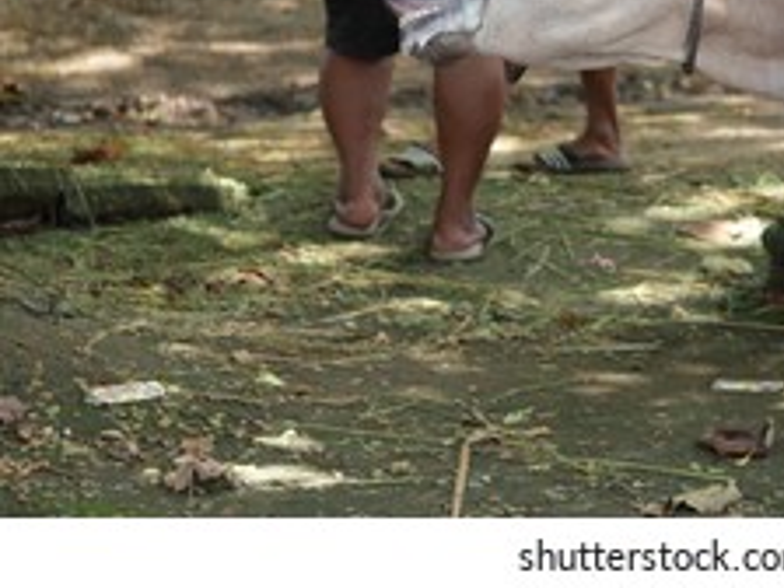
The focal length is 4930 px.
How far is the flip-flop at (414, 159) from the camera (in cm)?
1400.6
